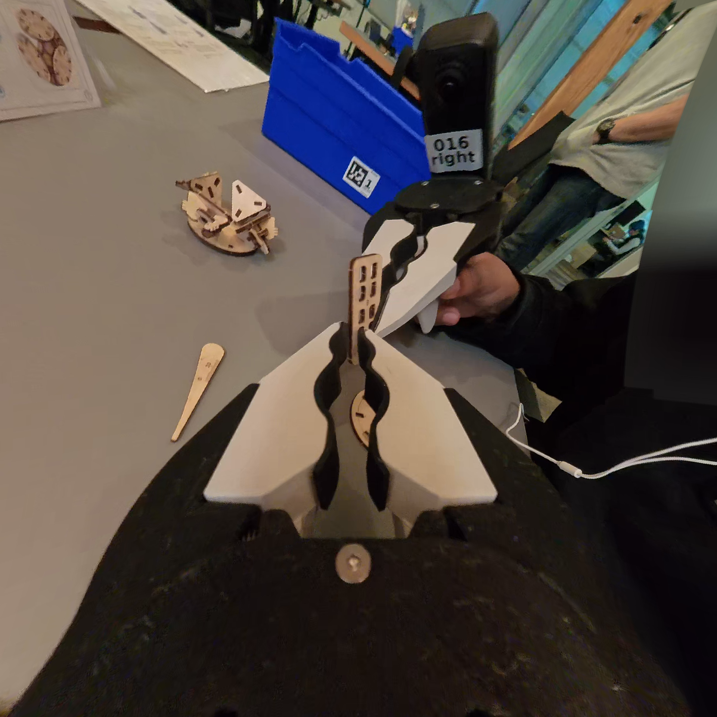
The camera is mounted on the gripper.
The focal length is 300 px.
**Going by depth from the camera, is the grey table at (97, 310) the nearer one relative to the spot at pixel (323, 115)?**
Yes.

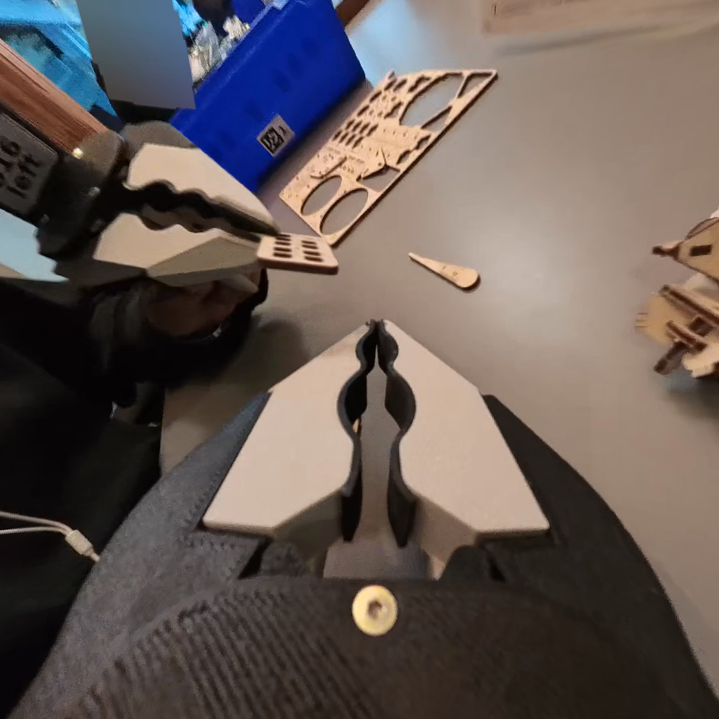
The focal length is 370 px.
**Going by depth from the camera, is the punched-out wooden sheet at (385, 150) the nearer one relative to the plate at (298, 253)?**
No.

